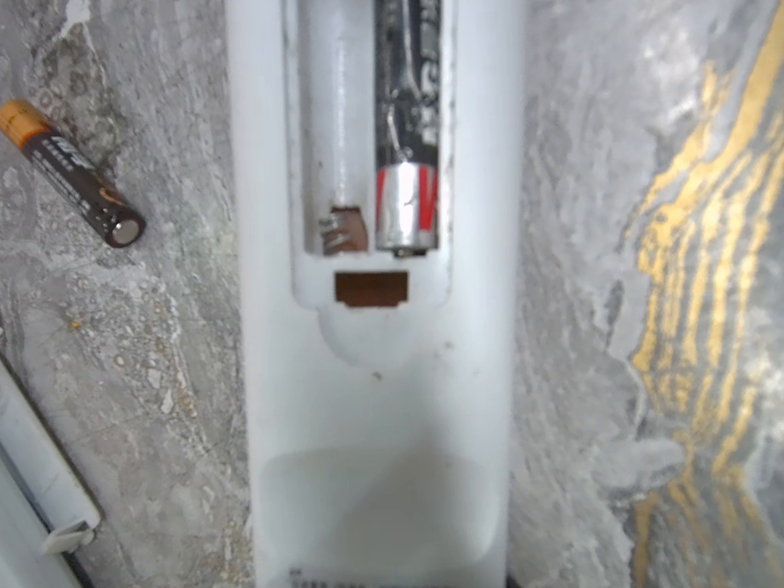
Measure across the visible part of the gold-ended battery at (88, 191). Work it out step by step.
Actual size ≈ 4.4 cm
Edge pixels: (4, 104), (135, 240)
Size in pixels = √((135 − 4)² + (240 − 104)²) = 189 px
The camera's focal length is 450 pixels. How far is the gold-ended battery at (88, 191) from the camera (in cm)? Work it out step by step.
Depth = focal length × actual size ÷ size in pixels = 450 × 4.4 ÷ 189 = 10.5 cm
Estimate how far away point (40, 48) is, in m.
0.115
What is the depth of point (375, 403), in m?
0.073
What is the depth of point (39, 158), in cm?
10.7
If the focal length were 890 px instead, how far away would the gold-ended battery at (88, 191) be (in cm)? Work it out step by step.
Depth = focal length × actual size ÷ size in pixels = 890 × 4.4 ÷ 189 = 20.7 cm
